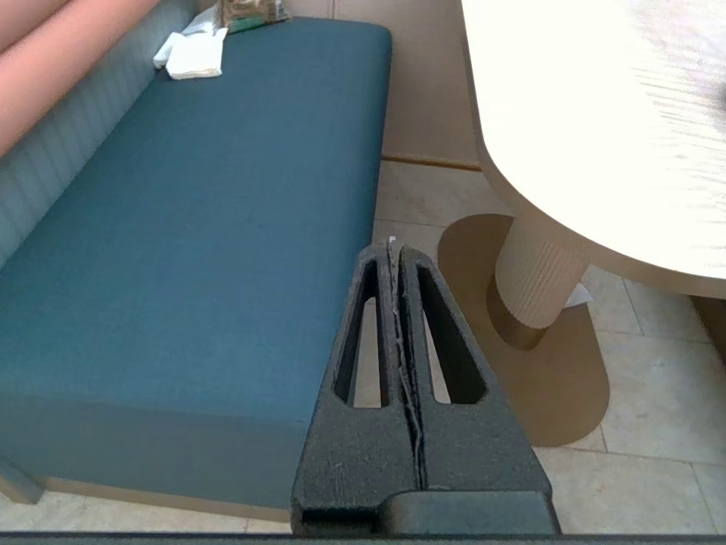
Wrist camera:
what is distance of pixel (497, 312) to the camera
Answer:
1159 mm.
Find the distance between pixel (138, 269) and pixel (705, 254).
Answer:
626 mm.
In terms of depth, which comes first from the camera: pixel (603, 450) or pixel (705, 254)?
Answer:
Pixel (705, 254).
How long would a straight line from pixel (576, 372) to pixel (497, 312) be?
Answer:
214 mm.
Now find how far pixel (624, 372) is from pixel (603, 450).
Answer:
216 mm.
